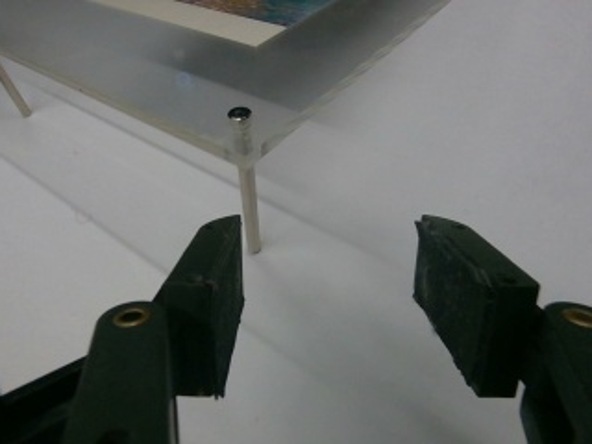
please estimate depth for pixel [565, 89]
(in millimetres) 206 mm
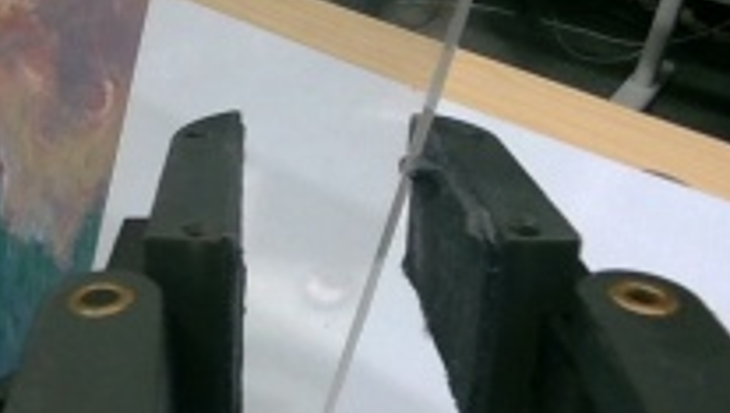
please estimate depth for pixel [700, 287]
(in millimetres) 371 mm
